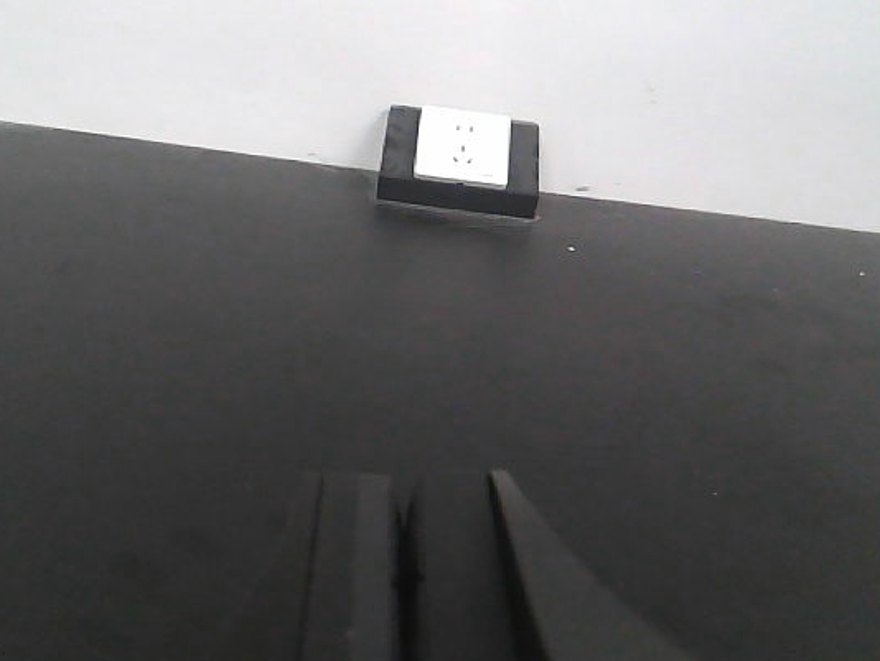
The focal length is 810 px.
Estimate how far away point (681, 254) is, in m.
0.72
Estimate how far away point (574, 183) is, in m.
0.84
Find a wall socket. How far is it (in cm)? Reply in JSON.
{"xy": [463, 144], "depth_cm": 76.9}
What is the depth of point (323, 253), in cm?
62.8
